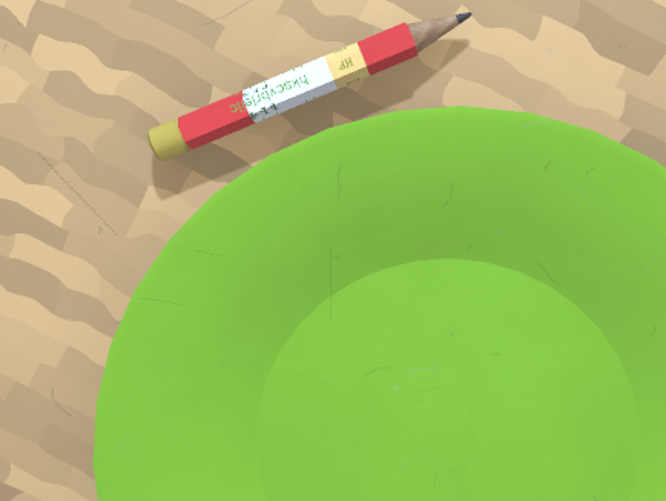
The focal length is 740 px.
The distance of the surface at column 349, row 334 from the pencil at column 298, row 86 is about 7.3 cm.
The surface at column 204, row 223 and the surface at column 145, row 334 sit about 3.6 cm from each other.
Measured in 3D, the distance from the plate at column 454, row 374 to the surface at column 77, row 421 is 11.8 cm.
